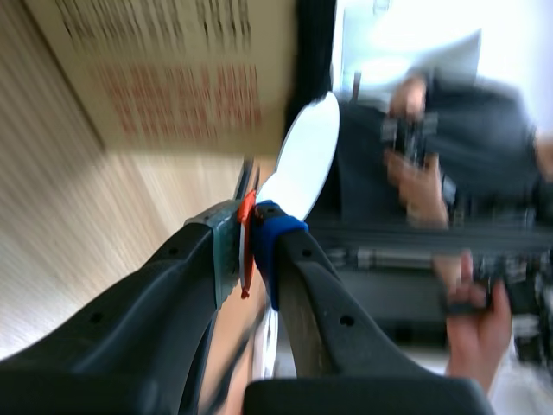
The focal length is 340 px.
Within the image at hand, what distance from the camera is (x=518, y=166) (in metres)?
0.86

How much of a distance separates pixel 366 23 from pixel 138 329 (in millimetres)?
2756

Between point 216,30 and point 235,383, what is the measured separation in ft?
1.51

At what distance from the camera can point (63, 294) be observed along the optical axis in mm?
154

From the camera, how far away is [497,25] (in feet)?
7.02

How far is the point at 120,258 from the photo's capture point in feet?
0.65

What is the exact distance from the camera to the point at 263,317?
0.63 m

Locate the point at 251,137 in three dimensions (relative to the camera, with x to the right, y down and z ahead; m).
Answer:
(-0.014, -0.030, 0.153)

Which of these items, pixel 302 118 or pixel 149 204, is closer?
pixel 302 118

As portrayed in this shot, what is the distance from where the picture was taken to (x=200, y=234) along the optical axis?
0.291 ft

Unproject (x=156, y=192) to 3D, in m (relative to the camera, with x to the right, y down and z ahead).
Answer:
(-0.087, -0.009, 0.236)

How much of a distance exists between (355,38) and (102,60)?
2.74m

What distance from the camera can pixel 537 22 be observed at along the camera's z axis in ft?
6.88

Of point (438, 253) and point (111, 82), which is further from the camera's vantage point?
point (438, 253)

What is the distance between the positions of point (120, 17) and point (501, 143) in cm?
96.9

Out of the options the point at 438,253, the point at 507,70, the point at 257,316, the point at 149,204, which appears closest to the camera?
the point at 149,204

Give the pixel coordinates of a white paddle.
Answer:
(302,156)

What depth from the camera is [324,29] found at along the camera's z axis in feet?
0.38
